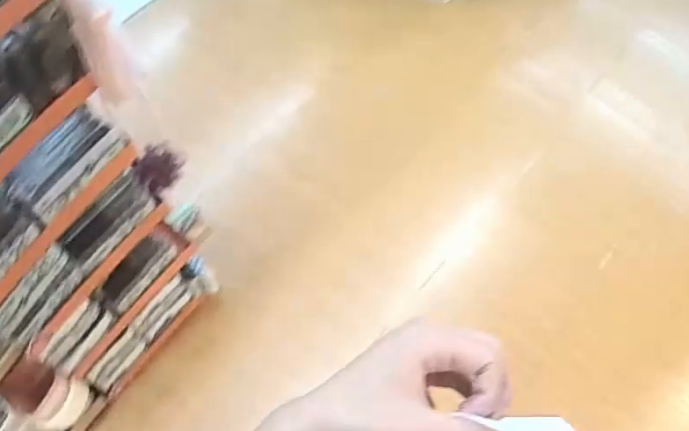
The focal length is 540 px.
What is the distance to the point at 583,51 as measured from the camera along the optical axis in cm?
216.0

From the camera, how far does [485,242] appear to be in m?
1.675

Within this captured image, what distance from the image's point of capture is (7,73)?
0.778 m

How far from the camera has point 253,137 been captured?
2010mm

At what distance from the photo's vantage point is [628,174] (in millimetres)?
1747

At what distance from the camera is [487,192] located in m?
1.727

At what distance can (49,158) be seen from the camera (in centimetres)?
99.2

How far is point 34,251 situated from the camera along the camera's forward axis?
1014 millimetres
